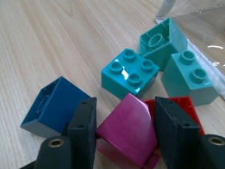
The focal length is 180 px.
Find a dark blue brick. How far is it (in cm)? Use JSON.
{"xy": [53, 105], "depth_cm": 10.2}
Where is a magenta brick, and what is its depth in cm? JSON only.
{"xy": [128, 132], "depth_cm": 8.7}
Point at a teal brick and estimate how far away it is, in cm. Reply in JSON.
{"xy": [128, 74], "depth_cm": 12.9}
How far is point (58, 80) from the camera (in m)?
0.113
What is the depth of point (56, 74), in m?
0.150
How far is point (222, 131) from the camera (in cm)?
12.9
